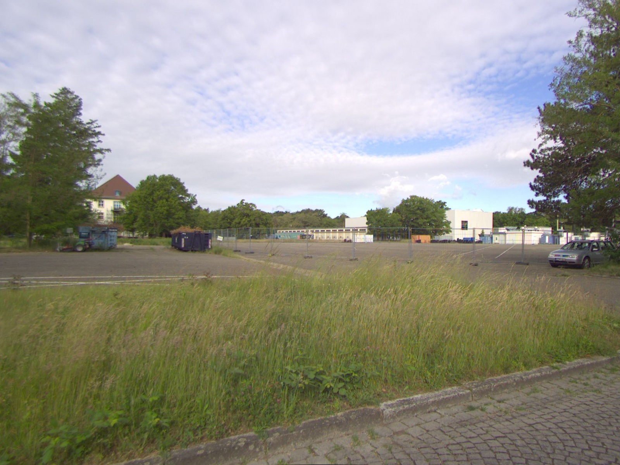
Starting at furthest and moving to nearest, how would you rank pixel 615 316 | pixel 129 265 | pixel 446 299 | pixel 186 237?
pixel 186 237
pixel 129 265
pixel 615 316
pixel 446 299

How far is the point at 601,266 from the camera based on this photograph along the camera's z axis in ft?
54.4

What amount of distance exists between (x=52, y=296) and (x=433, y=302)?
634cm

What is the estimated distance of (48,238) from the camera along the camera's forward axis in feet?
89.7

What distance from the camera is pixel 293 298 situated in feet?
20.2

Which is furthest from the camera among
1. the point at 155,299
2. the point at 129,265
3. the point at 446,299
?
the point at 129,265

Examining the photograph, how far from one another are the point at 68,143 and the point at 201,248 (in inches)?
455

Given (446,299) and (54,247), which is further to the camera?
(54,247)

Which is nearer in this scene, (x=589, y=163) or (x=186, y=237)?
(x=589, y=163)

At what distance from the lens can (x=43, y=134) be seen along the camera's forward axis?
25.7m

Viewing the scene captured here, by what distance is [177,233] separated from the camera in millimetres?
32729

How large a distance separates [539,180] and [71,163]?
101ft

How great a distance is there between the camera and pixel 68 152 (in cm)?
2794

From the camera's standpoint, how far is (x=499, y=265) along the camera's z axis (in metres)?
19.4

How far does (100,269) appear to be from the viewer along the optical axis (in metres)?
13.4

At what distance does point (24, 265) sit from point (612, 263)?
78.9 ft

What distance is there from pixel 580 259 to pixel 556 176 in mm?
5992

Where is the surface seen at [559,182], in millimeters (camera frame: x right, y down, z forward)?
(15349, -2960, 22890)

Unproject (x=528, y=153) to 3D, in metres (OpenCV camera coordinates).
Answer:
(14.32, -4.97, 24.44)

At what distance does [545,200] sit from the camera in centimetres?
2352

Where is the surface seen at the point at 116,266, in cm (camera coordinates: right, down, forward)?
(-728, 125, 1468)

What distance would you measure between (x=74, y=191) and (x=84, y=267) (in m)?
12.1

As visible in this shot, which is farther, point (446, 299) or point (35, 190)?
point (35, 190)
